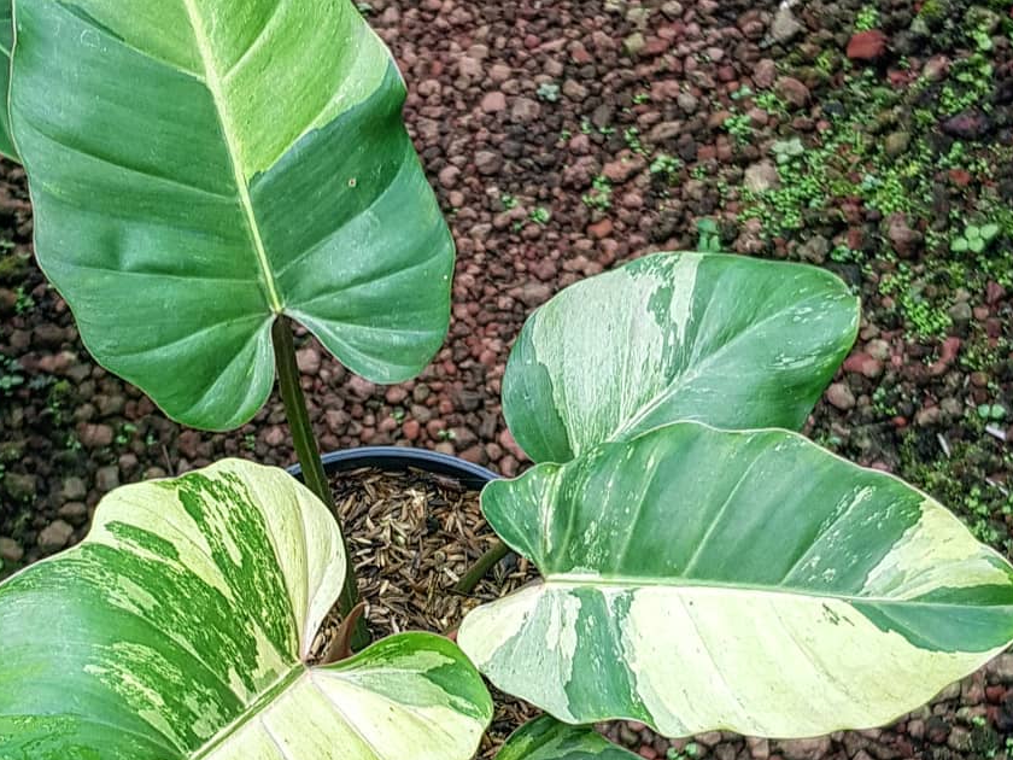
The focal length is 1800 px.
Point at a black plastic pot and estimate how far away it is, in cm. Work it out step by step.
Pixel: (405, 465)
Endpoints: (293, 465), (498, 477)
Span in pixels = sqrt((498 - 293)^2 + (477 - 465)^2) = 205 px
True span: about 12.2 cm
Distance from the camera = focal length * true span / span in pixels = 1800 * 12.2 / 205 = 107.1 cm
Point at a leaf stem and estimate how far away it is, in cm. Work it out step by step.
Pixel: (312, 462)
Endpoints: (274, 320), (364, 647)
Span in pixels = sqrt((364 - 274)^2 + (647 - 320)^2) = 339 px
True span: about 17.3 cm
Distance from the camera = focal length * true span / span in pixels = 1800 * 17.3 / 339 = 91.9 cm
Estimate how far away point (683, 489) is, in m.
0.770
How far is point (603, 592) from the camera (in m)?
0.793
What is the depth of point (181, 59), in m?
0.795
